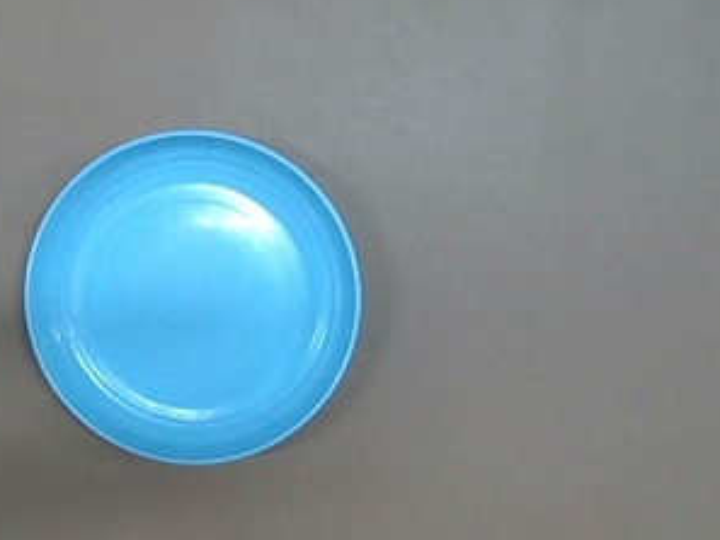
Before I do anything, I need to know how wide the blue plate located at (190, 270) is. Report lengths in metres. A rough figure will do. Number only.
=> 0.20
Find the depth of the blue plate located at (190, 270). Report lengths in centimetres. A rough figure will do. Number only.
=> 57
